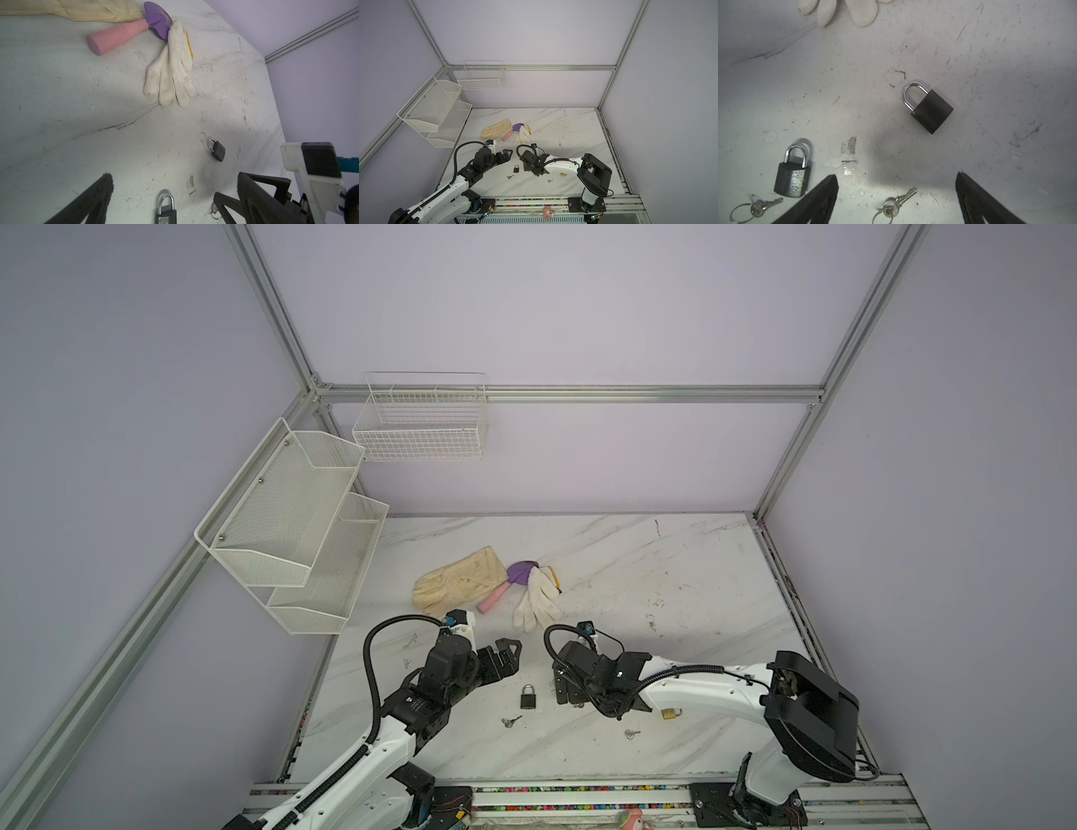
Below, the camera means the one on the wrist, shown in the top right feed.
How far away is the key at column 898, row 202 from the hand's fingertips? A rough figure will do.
2 inches
